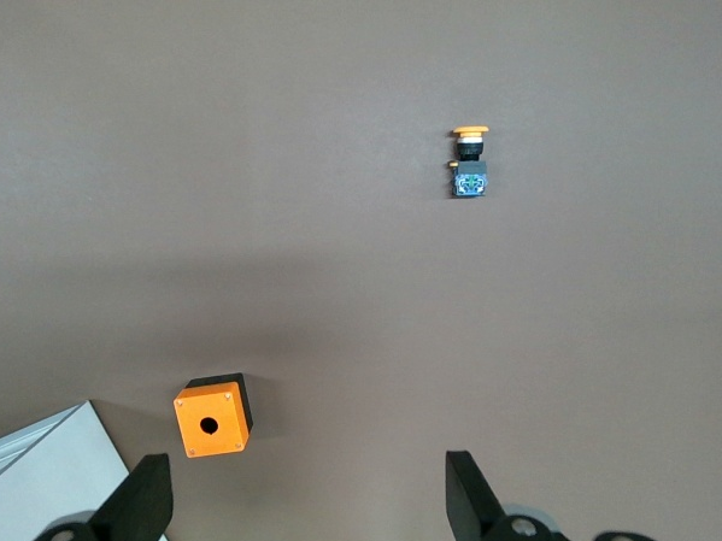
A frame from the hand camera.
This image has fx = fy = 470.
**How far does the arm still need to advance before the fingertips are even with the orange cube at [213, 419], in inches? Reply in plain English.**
In the pointing direction, the distance still to close between the jaws and the orange cube at [213, 419] is 15.6 in.

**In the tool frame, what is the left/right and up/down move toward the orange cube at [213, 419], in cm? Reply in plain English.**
Aligning the claw with the orange cube at [213, 419] in gripper coordinates takes 13.9 cm left and 14.5 cm down.

